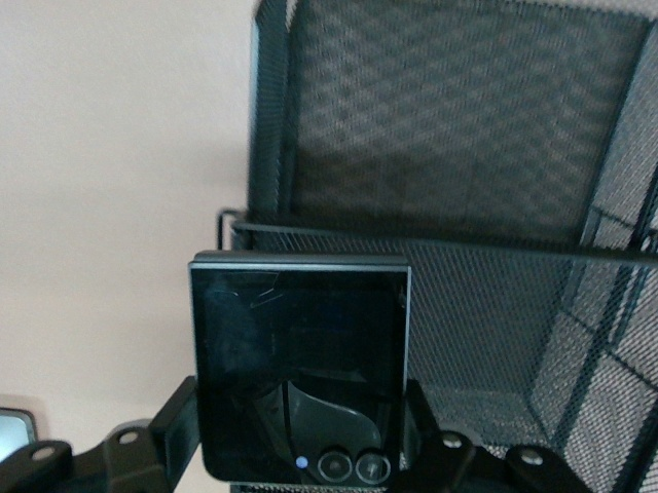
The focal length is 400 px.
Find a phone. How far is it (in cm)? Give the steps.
Pixel: (302, 334)
Endpoints: (198, 366), (405, 372)
Span in the image = √((405 − 198)² + (372 − 366)²) = 207 px
Actual span ≈ 7.0 cm
Depth = focal length × actual span / span in the image = 400 × 7.0 / 207 = 13.5 cm
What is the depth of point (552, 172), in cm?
30.7
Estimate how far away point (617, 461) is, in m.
0.250
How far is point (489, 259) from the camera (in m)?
0.328
